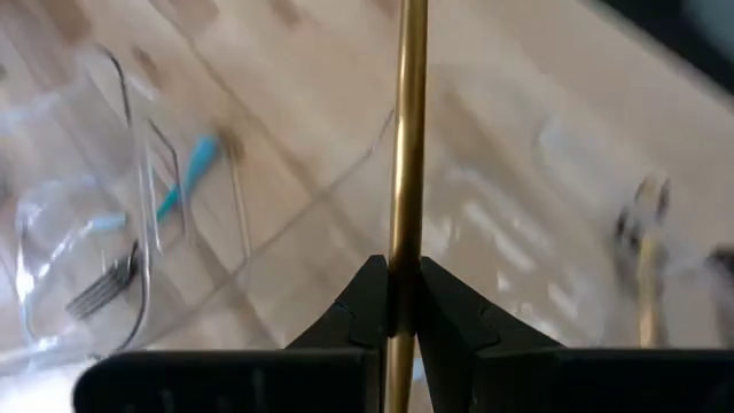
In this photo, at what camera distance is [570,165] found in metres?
0.23

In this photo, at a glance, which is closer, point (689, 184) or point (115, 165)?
point (689, 184)

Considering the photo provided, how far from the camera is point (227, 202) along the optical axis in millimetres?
292

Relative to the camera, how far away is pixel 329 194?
27.1 centimetres

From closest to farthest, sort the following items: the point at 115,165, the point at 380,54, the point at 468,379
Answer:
the point at 468,379 → the point at 380,54 → the point at 115,165

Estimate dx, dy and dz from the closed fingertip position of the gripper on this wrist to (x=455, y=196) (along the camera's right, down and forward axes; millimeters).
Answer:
(48, -28, 140)

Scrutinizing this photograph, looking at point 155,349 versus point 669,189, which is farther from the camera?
point 155,349

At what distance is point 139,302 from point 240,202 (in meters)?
0.12

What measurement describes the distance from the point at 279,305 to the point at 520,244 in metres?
0.17

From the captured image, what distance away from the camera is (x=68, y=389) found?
1.007ft

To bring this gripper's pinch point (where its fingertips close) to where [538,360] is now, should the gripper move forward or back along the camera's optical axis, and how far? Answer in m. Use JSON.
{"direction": "back", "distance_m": 0.068}

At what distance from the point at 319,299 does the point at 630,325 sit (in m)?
0.19

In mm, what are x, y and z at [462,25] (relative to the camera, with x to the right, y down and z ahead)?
(66, -130, 262)

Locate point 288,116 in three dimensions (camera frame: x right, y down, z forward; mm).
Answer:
(-63, -72, 288)

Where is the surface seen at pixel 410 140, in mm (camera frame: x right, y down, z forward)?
(10, -17, 92)

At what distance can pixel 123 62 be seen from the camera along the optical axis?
13.28 inches

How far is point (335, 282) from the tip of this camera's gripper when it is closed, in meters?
0.16

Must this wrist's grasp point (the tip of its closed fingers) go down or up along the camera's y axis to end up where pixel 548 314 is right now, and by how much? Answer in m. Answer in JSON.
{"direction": "down", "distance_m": 0.045}

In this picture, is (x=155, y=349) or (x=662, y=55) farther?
(x=155, y=349)

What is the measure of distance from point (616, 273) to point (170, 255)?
0.32 metres

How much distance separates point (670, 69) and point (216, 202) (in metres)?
0.33

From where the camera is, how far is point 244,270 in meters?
0.28

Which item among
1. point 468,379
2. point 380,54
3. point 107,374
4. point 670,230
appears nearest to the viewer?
point 107,374

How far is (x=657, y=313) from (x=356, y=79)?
24.5cm

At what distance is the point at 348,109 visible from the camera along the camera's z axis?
0.28 metres

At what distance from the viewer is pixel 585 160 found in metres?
0.23

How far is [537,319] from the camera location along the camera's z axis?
228 millimetres
